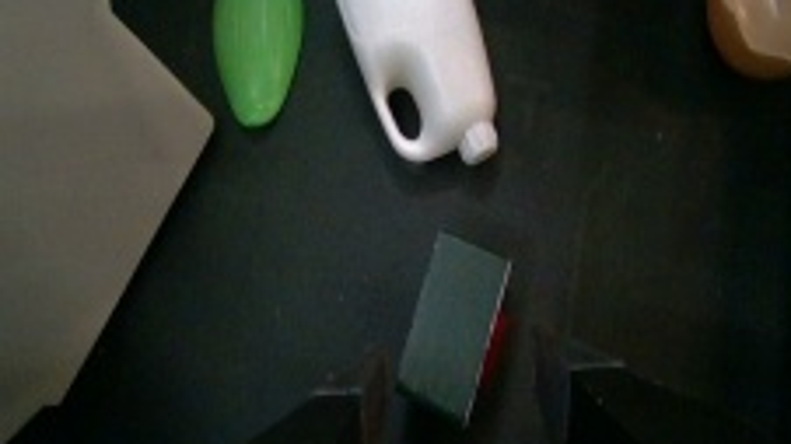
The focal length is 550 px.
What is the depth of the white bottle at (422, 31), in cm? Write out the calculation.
True size ≈ 4.2 cm
Edges: (355, 54), (474, 14)
Size in the image = sqrt((474 - 355)^2 + (54 - 14)^2) = 126 px
Distance from the camera = focal length * true size / size in the image = 550 * 4.2 / 126 = 18.3 cm
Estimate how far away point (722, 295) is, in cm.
19.0
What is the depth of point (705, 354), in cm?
18.8
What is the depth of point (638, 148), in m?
0.20
